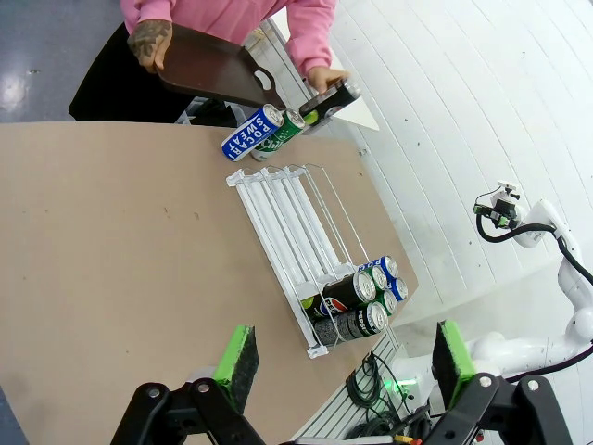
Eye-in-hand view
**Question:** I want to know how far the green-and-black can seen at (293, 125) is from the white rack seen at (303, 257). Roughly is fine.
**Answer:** 27cm

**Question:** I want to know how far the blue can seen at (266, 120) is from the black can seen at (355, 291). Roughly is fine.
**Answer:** 35cm

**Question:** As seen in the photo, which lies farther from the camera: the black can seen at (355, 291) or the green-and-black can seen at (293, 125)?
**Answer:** the green-and-black can

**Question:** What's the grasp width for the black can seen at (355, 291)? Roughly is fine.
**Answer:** 5cm

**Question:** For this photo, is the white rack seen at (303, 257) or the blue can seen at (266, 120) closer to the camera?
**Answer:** the blue can

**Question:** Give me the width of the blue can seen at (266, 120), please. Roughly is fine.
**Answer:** 5cm

